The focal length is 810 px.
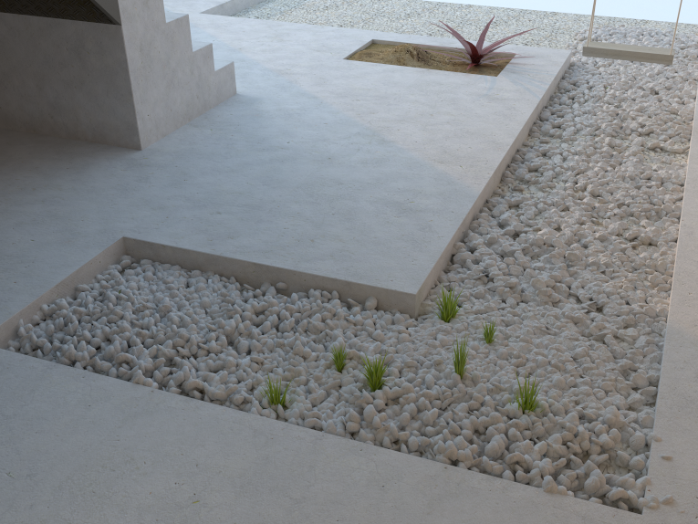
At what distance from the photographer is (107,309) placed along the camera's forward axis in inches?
110

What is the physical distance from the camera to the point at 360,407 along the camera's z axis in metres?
2.37

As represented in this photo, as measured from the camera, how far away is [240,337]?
2.69m

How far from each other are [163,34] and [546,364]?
252 cm

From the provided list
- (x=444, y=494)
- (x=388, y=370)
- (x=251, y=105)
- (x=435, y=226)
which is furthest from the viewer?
(x=251, y=105)

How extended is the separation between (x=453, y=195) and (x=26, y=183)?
1870 millimetres

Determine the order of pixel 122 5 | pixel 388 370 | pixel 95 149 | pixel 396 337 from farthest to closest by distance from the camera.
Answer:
1. pixel 95 149
2. pixel 122 5
3. pixel 396 337
4. pixel 388 370

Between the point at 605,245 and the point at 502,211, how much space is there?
0.48 m

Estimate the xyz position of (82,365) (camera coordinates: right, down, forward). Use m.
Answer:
(-0.84, 0.33, 2.56)

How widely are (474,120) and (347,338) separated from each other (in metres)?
2.00

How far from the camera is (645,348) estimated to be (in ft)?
8.53

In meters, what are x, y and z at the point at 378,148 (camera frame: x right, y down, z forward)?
(0.14, -0.55, 3.95)

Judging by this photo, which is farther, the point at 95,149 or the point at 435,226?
the point at 95,149

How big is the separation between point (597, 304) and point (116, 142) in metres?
2.41

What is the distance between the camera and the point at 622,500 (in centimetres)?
204

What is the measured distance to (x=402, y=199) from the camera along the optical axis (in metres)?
3.44

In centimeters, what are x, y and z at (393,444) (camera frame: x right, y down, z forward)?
(13, 51, 225)

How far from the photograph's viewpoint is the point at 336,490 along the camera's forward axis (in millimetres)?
2044

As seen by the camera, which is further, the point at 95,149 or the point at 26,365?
the point at 95,149

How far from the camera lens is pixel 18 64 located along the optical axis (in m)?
3.99

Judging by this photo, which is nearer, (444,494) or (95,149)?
(444,494)

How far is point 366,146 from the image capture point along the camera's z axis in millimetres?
3976

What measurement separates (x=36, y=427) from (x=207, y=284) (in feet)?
2.97
